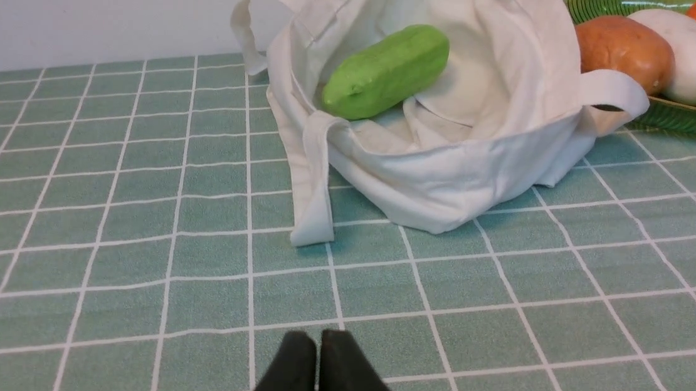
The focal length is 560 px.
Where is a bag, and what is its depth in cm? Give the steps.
Position in the image: (527, 99)
Endpoints: (276, 122), (643, 90)
Apparent size = √((643 - 276)² + (122 - 90)²) = 368 px
True size ≈ 24.1 cm
Distance = focal length · true size / apparent size = 560 · 24.1 / 368 = 36.7 cm
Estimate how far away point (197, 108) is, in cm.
46.2
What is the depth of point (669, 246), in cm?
33.1
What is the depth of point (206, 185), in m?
0.38
